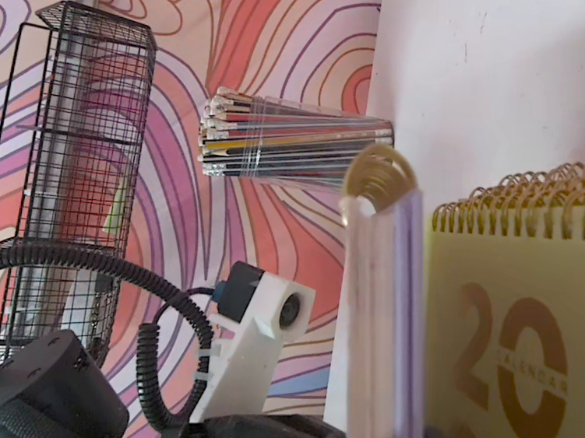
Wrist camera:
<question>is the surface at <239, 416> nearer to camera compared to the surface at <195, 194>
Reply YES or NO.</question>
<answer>YES</answer>
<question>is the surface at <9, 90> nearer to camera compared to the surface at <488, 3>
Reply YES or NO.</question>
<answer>NO</answer>
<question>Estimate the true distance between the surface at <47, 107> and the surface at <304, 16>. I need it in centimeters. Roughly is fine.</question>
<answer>about 34 centimetres</answer>
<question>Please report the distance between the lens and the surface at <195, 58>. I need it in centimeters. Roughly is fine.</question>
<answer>about 72 centimetres</answer>
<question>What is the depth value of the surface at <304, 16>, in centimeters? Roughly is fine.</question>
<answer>about 73 centimetres</answer>
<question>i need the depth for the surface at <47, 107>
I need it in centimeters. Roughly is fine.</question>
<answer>about 68 centimetres</answer>
